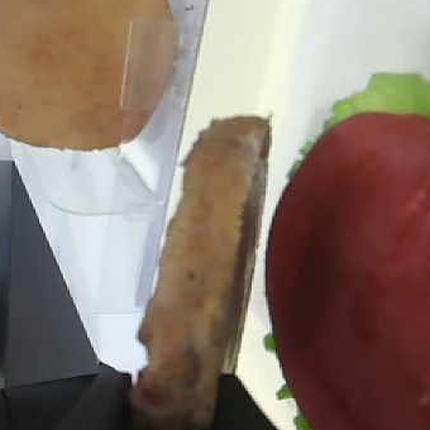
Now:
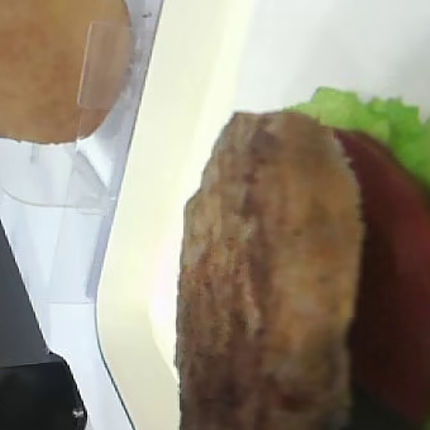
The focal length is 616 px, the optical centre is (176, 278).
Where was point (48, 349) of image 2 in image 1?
[98, 360]
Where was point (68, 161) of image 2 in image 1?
[112, 166]
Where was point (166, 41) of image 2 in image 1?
[214, 31]
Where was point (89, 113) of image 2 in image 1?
[132, 115]
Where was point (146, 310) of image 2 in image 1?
hidden
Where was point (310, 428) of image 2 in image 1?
moved
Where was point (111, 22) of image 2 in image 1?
[152, 18]
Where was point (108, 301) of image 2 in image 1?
hidden
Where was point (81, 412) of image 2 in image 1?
hidden
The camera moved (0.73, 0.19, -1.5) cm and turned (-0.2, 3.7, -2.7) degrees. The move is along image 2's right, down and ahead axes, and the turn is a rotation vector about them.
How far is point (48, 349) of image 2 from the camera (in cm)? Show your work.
In image 1: (98, 360)
Lens distortion: small
Corrected for the turn = (98, 360) rotated by (0.2, -3.7, 2.7) degrees = (53, 354)
Shift in x = 53 − 48 = 5 px, too small to triangulate
Depth by eye ≈ 46.7 cm
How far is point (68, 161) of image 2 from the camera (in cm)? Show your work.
In image 1: (112, 166)
Lens distortion: small
Corrected for the turn = (112, 166) rotated by (0.2, -3.7, 2.7) degrees = (77, 159)
Shift in x = 77 − 68 = 9 px, too small to triangulate
Depth by eye ≈ 39.3 cm
